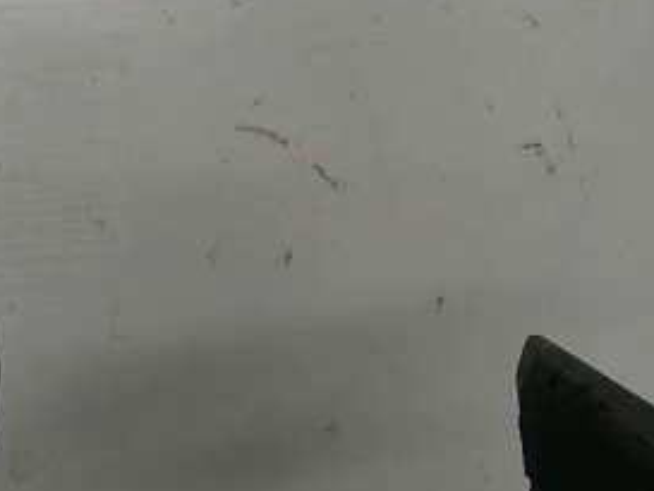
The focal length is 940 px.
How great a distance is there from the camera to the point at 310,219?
0.897ft

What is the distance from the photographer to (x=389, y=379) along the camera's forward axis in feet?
0.952

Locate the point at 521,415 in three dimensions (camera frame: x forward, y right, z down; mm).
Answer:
(145, 30, 26)

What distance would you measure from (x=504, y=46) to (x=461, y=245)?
6.1cm

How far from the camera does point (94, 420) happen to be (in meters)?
0.266

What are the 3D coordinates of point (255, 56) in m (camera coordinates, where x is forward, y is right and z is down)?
(0.260, -0.020, -0.052)

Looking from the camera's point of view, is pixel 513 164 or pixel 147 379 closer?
pixel 147 379

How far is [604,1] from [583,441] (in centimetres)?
20.9

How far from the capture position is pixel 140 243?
26.0cm

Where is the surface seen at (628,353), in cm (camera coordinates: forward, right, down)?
(31.4, 10.0, 3.6)

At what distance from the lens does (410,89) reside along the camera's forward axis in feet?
0.903

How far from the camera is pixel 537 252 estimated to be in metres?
0.297

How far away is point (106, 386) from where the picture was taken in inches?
10.43

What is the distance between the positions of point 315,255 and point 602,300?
0.099 meters

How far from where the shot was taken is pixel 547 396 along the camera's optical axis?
128 mm

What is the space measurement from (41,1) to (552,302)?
178mm

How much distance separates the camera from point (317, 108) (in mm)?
268

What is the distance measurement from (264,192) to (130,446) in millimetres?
83
